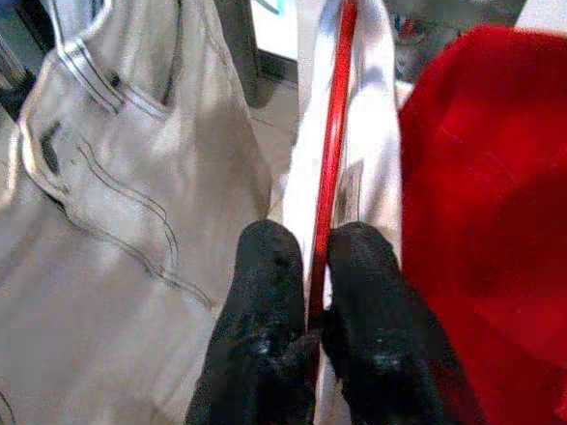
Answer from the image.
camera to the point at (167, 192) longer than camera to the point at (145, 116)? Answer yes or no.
Yes.
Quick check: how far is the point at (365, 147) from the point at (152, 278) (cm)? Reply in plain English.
Roughly 22.4 centimeters in a straight line.
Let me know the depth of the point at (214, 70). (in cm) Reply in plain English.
I'd say 33.5 centimeters.
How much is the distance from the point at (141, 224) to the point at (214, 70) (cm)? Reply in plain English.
14.7 centimeters or so.
